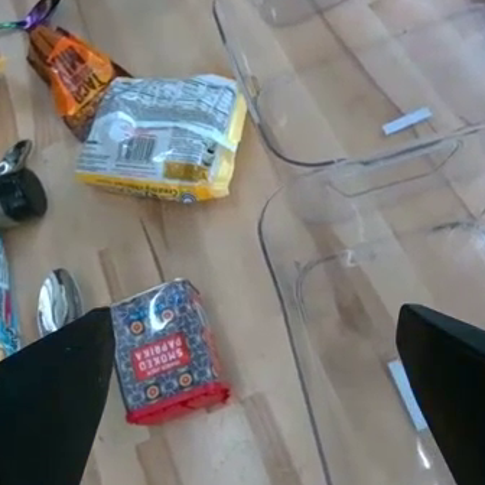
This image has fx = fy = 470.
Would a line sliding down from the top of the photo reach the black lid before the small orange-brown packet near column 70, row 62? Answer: No.
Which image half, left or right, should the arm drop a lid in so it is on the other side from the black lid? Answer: Right.
